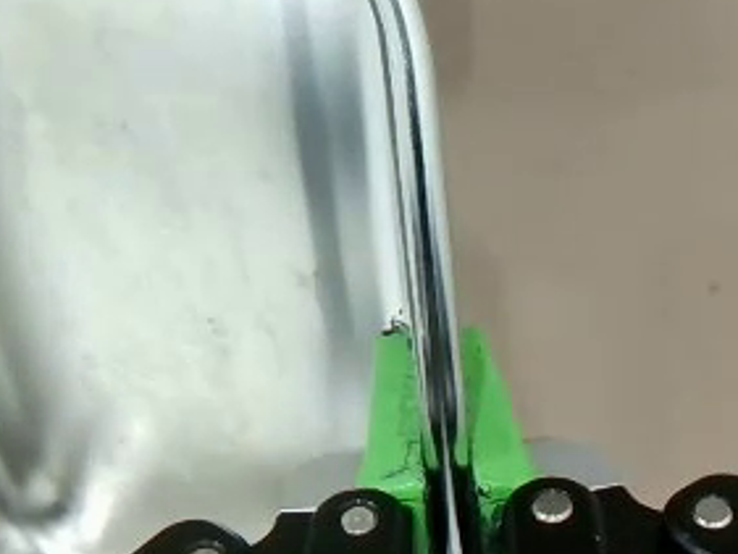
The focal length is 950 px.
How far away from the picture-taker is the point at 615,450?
31.3 cm

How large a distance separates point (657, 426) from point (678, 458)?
0.60 inches

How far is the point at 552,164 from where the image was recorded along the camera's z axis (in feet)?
0.904

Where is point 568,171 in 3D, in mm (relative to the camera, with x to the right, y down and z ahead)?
(58, -31, 276)

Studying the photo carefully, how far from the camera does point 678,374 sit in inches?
11.66

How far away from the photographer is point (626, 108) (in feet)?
0.866

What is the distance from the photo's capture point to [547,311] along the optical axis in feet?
0.970

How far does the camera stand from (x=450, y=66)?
0.269 metres

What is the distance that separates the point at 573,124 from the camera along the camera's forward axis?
0.269 m

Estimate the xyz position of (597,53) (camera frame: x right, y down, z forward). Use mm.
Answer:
(64, -62, 259)

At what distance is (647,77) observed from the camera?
259mm

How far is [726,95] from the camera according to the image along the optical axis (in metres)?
0.256

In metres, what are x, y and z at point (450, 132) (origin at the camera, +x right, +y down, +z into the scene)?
(0.024, -0.042, 0.277)
